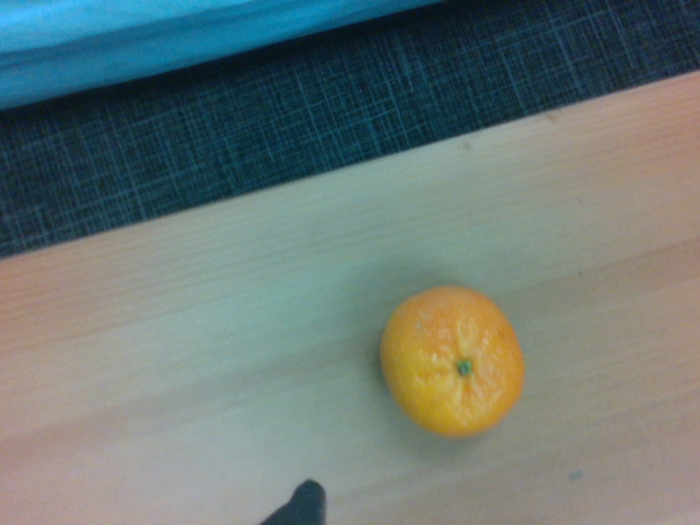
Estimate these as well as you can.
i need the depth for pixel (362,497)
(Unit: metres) 0.261 meters.
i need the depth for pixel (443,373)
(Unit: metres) 0.235 meters.
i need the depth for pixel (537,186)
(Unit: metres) 0.284 meters.
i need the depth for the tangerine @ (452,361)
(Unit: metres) 0.236 meters.
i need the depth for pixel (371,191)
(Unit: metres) 0.281 meters.
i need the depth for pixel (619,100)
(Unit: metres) 0.292 meters.
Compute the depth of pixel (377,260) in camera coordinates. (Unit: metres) 0.276 meters.
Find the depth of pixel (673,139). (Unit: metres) 0.290 meters.
